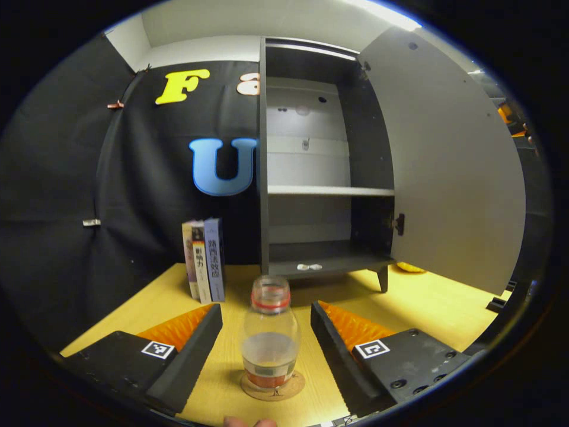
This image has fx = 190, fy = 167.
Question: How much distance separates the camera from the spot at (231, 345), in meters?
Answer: Somewhere near 0.290 meters.

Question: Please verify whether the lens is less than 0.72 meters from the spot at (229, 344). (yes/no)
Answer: Yes

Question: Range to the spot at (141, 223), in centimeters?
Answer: Roughly 70.9 centimeters from the viewpoint.

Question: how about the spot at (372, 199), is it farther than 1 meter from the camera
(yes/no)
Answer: No

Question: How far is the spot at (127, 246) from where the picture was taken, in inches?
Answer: I'd say 26.7 inches.

